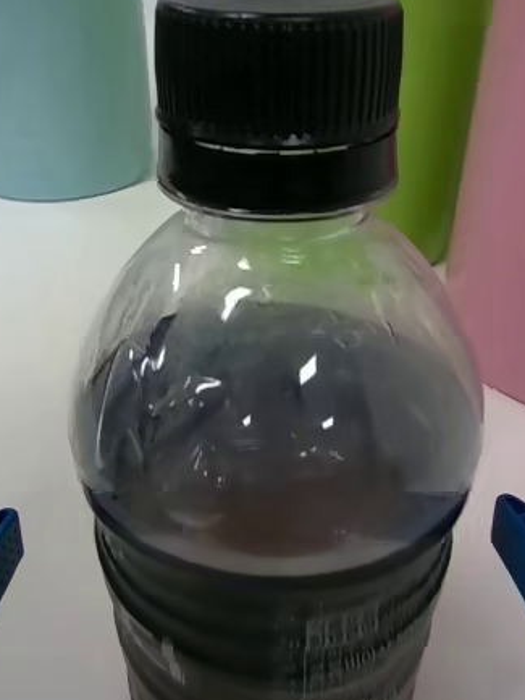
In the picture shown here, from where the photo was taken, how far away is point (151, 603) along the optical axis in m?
0.10

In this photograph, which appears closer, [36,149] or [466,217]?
[466,217]

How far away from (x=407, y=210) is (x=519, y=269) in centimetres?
11.0

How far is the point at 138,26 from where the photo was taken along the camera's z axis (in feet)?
1.55

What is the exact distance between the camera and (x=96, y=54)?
0.44 meters

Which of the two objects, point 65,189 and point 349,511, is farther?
point 65,189

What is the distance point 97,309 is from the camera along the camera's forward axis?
0.36 meters

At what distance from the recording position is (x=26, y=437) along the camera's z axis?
27.6 cm

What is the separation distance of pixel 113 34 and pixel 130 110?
0.188 feet

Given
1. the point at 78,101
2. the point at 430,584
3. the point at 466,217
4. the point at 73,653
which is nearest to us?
the point at 430,584

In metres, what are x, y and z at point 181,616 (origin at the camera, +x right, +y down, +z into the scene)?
(-0.012, 0.040, 0.096)

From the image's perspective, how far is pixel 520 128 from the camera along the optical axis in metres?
0.25

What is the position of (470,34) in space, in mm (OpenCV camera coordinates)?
(105, -160, 318)

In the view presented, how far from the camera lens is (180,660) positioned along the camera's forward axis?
0.343 ft

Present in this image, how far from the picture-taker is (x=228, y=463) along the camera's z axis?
8.6cm

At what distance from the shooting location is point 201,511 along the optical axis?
8.6cm

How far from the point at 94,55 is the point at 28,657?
0.40 m

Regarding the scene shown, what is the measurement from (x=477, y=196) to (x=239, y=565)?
0.25 metres

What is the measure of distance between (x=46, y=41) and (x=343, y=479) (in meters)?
0.43

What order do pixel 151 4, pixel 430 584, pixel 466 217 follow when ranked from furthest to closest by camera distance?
pixel 151 4 → pixel 466 217 → pixel 430 584

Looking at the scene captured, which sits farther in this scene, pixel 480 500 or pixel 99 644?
pixel 480 500

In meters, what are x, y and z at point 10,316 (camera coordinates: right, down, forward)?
(-0.142, -0.019, 0.355)
